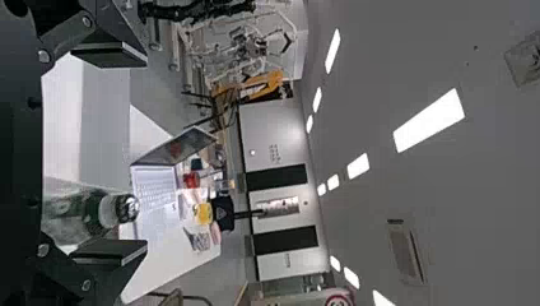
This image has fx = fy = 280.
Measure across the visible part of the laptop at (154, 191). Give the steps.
Physical size ≈ 32.9 cm
Opposite edges: (135, 232), (183, 132)
Size in pixels = √((183 − 135)² + (232 − 132)²) = 111 px
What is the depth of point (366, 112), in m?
3.88
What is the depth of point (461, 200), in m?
2.23
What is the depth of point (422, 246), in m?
2.81
